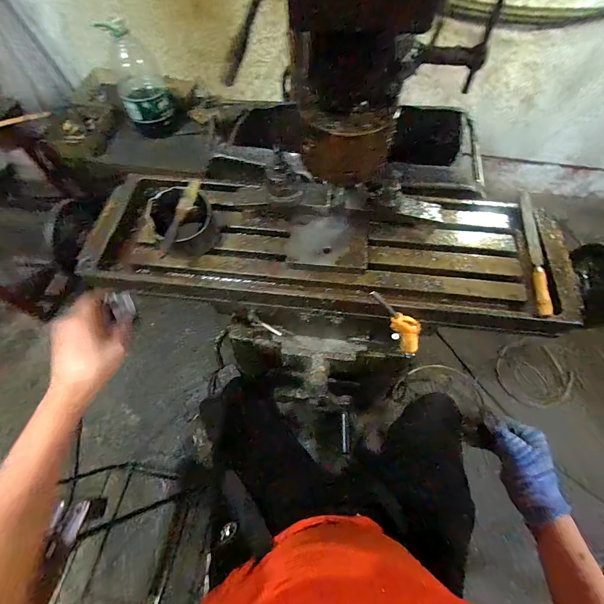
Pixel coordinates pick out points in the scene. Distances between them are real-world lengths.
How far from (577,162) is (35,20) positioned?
8.572 feet

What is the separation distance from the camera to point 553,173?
5.445 ft

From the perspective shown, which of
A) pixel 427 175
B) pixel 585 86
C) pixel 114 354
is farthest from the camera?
pixel 585 86

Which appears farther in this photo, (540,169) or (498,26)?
(540,169)

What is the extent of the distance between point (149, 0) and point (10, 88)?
0.81 metres

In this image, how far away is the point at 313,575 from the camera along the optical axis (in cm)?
32.8

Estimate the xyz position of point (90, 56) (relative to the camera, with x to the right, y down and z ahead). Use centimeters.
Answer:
(-101.4, -118.0, 152.5)

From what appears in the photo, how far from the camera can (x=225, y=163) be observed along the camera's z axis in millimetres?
626

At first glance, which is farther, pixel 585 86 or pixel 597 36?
pixel 585 86

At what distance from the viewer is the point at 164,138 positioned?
1394 mm

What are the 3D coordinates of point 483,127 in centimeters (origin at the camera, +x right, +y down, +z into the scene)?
(86.6, -82.9, 151.3)

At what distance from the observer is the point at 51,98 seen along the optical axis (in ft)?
4.88

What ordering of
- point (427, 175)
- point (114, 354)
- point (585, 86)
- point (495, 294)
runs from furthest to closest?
point (585, 86), point (427, 175), point (495, 294), point (114, 354)

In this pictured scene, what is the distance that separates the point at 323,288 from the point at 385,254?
4.87 inches

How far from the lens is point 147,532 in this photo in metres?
1.12

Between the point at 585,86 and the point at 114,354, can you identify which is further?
the point at 585,86

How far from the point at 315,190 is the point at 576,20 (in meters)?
1.34

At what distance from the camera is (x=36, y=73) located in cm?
152.4

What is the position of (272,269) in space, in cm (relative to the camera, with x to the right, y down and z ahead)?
(-4.9, -5.6, 53.7)

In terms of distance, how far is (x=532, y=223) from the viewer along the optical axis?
1.846ft

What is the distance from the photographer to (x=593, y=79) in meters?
1.24

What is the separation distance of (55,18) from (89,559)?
2164mm

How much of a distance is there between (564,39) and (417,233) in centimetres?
123.4
